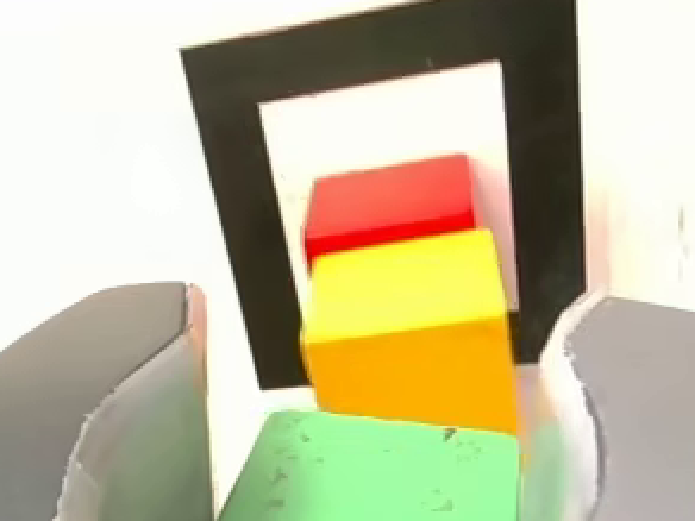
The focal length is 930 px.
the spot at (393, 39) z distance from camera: 24.4 cm.
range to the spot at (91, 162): 26.0 cm.
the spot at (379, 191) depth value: 24.1 cm.
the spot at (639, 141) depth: 25.2 cm.
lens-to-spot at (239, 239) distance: 26.8 cm.
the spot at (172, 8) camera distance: 24.2 cm.
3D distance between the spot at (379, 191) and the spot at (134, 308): 14.5 cm.
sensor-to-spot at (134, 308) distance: 10.1 cm.
